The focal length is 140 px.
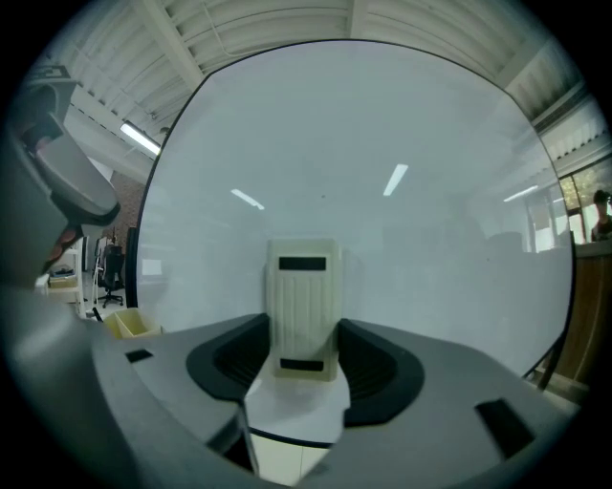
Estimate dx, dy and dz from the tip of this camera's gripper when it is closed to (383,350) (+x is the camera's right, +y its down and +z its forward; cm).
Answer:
(4.1, -0.7, -5.9)

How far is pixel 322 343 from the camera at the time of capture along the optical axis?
0.09 m

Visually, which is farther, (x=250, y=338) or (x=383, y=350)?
(x=250, y=338)

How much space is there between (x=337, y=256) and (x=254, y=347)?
77 millimetres

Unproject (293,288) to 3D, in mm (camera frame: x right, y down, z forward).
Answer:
(-6, 30, 90)

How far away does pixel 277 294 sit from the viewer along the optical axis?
0.09m

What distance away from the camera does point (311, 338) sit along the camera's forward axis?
0.09 metres

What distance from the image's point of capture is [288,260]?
92mm

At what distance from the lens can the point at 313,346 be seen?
8.8 cm

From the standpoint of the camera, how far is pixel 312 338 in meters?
0.09

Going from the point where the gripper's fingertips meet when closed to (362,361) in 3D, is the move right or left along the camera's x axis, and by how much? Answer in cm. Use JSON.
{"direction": "right", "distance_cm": 3.8}

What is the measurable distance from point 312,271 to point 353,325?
0.139 ft

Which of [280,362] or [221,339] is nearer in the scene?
[221,339]

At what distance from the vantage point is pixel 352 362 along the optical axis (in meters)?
0.07

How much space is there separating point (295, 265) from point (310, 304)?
26 mm

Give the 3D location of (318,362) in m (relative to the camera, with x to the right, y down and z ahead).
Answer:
(0.011, 0.088, 0.087)

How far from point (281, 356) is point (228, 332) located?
52 mm

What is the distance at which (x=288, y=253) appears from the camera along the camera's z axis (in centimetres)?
9.3

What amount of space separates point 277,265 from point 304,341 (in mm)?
57

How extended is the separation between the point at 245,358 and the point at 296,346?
0.04m

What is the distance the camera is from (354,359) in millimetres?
66

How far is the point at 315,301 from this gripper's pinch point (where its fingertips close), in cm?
2.8

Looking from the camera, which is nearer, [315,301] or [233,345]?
[233,345]

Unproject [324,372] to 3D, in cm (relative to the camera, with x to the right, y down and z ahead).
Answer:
(1.6, 9.7, 8.5)
